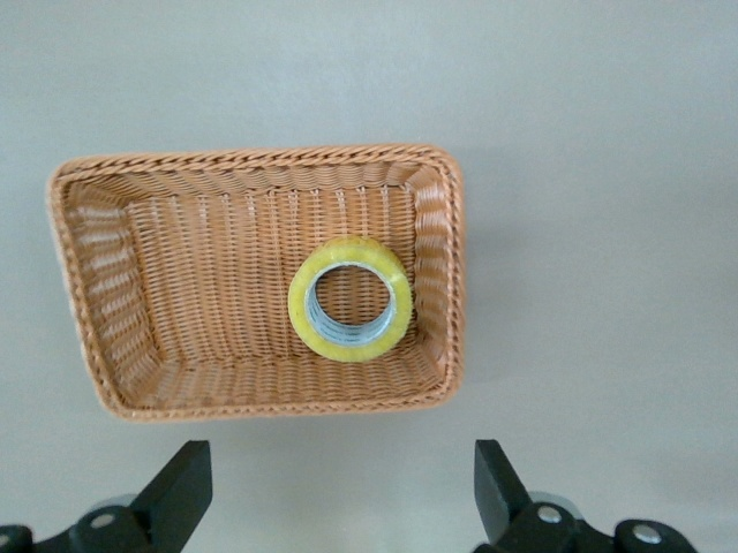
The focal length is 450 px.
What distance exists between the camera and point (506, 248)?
44.7 centimetres

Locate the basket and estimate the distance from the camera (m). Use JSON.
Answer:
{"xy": [254, 157], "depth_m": 0.357}

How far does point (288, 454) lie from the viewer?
504 millimetres

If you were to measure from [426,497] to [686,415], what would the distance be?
1.032 ft

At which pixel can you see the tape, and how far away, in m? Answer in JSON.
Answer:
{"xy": [346, 350], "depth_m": 0.411}

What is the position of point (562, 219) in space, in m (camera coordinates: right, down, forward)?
(0.187, -0.061, 0.440)

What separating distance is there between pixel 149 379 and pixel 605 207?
1.593 ft

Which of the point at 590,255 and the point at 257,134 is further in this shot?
the point at 590,255

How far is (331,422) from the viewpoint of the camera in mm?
496

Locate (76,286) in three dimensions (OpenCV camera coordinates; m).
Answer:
(-0.255, 0.004, 0.381)

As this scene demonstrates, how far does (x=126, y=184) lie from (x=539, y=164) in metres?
0.37

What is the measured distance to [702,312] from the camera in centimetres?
47.3

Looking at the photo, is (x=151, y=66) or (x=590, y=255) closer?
(x=151, y=66)

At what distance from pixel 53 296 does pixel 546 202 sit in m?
0.50

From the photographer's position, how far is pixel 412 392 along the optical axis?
16.82 inches

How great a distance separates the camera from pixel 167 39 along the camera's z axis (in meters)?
0.38

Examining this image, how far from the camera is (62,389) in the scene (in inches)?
18.61

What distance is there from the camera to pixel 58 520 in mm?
517
